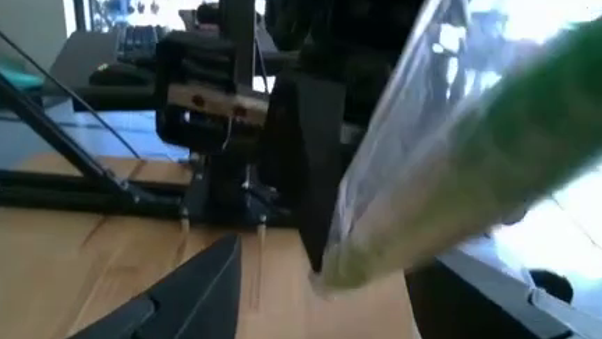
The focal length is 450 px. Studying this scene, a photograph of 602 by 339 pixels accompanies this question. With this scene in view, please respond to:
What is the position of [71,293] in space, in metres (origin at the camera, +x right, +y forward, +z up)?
(-0.252, 0.487, -0.136)

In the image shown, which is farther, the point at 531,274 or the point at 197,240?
the point at 197,240

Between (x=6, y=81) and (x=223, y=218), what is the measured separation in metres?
0.326

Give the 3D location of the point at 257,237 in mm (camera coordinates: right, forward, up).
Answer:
(-61, 619, -93)

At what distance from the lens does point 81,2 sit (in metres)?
3.279

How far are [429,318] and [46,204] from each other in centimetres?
65.4

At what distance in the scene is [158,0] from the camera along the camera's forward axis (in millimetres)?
3260

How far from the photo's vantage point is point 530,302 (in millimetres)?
71

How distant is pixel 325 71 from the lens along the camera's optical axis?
197 millimetres

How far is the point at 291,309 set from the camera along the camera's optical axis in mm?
506

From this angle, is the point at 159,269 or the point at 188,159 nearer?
the point at 159,269

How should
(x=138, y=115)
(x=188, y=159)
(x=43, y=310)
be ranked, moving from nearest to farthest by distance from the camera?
(x=43, y=310)
(x=188, y=159)
(x=138, y=115)

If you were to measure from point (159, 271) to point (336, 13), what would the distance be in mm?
431

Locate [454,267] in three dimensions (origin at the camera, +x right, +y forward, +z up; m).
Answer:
(0.029, 0.086, -0.018)

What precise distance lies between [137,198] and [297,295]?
269 mm

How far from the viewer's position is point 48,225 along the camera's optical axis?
0.593 metres

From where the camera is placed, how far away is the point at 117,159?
77.0 cm

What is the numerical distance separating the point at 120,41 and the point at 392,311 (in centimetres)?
101.7

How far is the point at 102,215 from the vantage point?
62.6 centimetres

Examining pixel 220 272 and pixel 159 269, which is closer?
pixel 220 272

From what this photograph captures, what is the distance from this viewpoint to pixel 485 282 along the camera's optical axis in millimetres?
78

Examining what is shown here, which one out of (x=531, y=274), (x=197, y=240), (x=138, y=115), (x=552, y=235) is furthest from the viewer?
(x=552, y=235)

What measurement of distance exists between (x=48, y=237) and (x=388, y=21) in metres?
0.541
